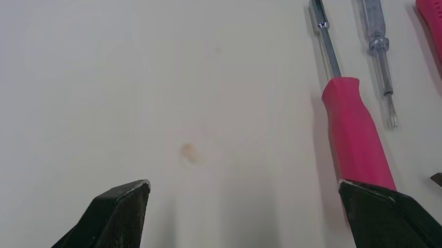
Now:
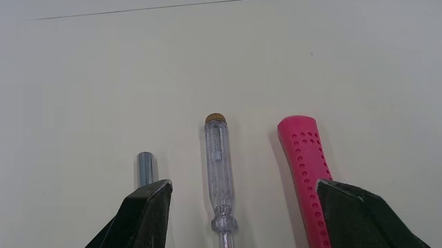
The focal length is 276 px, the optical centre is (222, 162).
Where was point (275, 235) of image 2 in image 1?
[415, 60]
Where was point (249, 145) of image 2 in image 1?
[392, 7]
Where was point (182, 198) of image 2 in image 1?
[343, 28]
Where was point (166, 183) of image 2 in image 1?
on the gripper
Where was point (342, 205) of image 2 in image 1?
on the gripper
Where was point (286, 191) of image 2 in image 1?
[422, 38]
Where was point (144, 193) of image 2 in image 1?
on the gripper
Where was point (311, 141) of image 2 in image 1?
out of view
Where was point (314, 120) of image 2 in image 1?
out of view
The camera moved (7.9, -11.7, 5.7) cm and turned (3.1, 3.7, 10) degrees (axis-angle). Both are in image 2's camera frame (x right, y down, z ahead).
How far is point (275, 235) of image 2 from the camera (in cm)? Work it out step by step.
Same point in image 1: (415, 60)
Lens distortion: small
Corrected for the turn = (415, 60) rotated by (-3.1, -3.7, -10) degrees = (368, 52)
Parallax in y = 52 − 235 = -183 px
Pixels from centre = 52 − 162 = -110 px
Depth = (focal length × move down − pixels from centre × move ahead) / parallax = (276 × (-11.7) − (-110) × 5.7) / (-183) = (-3229.2 − (-627)) / (-183) = -2602.2 / (-183) = 14.2 cm
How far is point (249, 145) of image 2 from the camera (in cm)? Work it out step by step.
Same point in image 1: (392, 7)
Lens distortion: small
Corrected for the turn = (392, 7) rotated by (-3.1, -3.7, -10) degrees = (338, 7)
Parallax in y = 7 − 145 = -138 px
Pixels from centre = 7 − 162 = -155 px
Depth = (focal length × move down − pixels from centre × move ahead) / parallax = (276 × (-11.7) − (-155) × 5.7) / (-138) = (-3229.2 − (-883.5)) / (-138) = -2345.7 / (-138) = 17.0 cm
